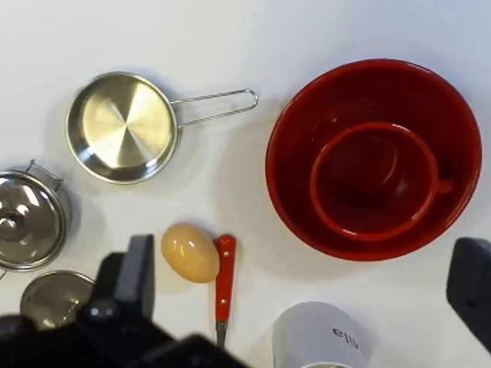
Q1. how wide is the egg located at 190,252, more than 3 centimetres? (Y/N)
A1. Y

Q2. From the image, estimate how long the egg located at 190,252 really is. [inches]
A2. 2.4

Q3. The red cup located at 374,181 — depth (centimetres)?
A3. 47.2

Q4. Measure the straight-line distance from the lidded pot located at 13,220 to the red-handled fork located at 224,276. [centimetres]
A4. 20.2

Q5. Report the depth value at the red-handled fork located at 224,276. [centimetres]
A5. 51.6

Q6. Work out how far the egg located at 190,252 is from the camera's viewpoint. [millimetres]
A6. 484

